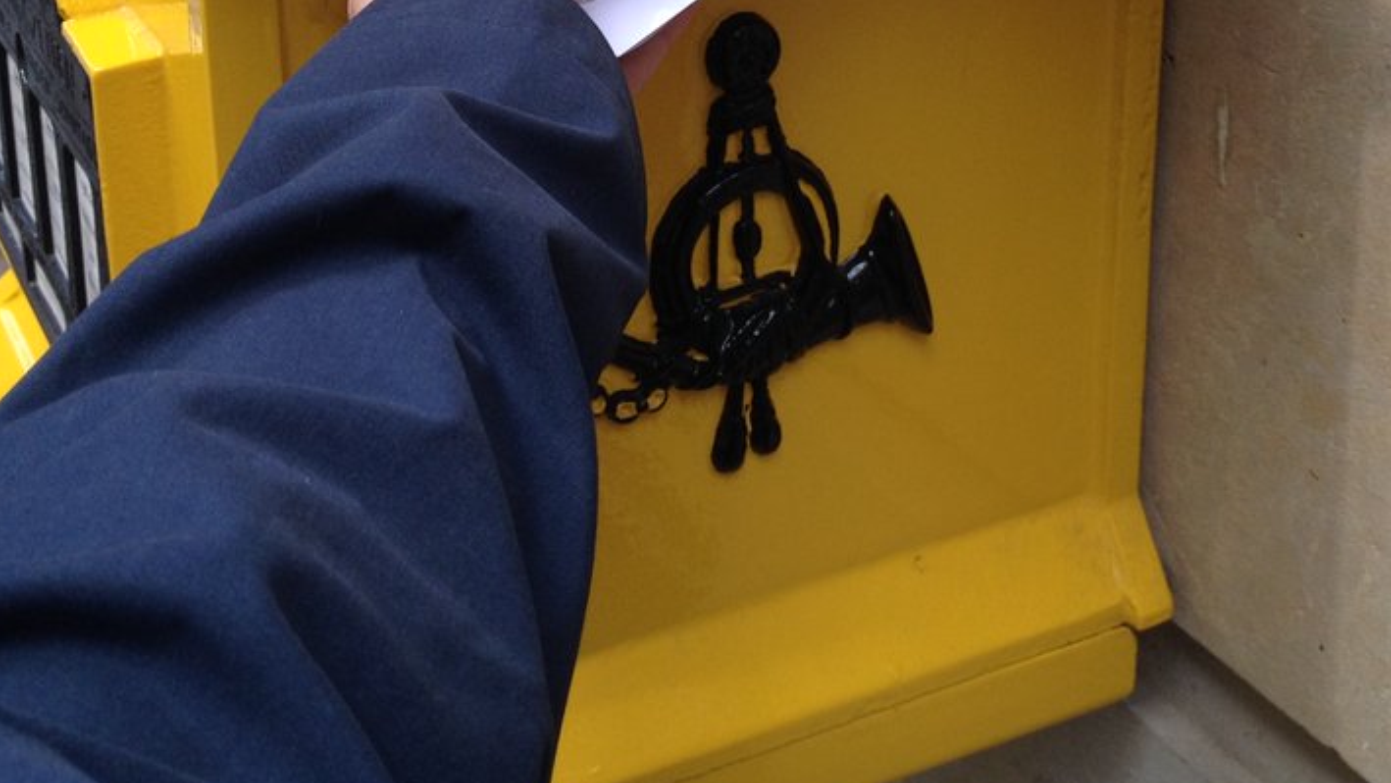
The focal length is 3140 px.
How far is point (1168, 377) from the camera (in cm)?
119.9
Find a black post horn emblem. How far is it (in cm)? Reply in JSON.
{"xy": [746, 295], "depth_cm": 107.4}
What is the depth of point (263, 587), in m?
0.706
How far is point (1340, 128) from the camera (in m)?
1.092
